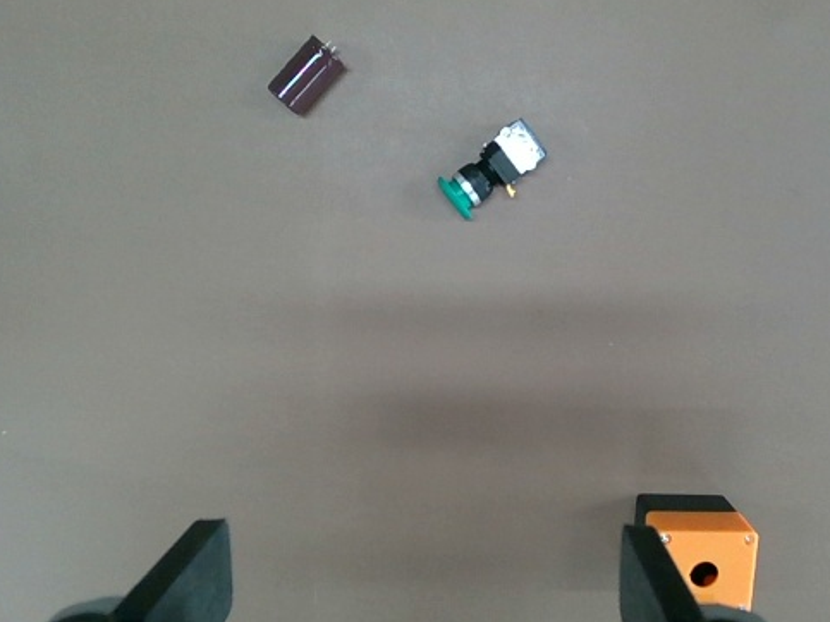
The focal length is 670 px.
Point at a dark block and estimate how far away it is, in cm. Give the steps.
Pixel: (306, 73)
Edge pixels: (283, 103), (330, 49)
Size in pixels = sqrt((330 - 283)^2 + (103 - 49)^2) = 72 px
Real size ≈ 5.2 cm
Depth = focal length * real size / size in pixels = 670 * 5.2 / 72 = 48.4 cm
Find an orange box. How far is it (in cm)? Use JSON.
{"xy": [703, 555], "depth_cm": 50.2}
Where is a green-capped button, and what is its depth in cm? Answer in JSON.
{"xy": [487, 172], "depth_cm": 49.1}
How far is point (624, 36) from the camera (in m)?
0.495
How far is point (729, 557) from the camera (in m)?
0.502
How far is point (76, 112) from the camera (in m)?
0.499
